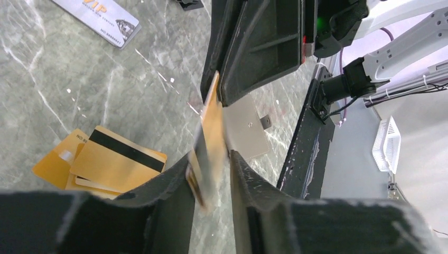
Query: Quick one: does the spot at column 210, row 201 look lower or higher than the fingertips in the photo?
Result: The spot at column 210, row 201 is lower in the photo.
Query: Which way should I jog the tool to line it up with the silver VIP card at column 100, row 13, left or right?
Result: The silver VIP card at column 100, row 13? left.
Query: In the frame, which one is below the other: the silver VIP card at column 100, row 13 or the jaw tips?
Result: The jaw tips appear below the silver VIP card at column 100, row 13 in the frame.
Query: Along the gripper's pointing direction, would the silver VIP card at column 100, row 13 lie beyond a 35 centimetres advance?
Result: no
